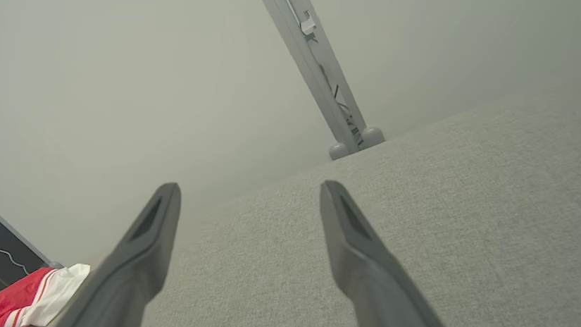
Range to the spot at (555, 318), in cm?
The spot at (555, 318) sits 18.9 cm from the camera.
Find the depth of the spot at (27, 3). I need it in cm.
The distance from the camera to the spot at (27, 3) is 60.0 cm.
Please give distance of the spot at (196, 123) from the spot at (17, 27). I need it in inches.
distance from the spot at (196, 123) to the spot at (17, 27) is roughly 16.0 in
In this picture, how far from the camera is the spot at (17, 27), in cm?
The spot at (17, 27) is at a depth of 62.5 cm.
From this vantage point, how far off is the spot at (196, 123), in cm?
The camera sees the spot at (196, 123) at a depth of 71.9 cm.
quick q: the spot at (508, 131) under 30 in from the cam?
Yep.
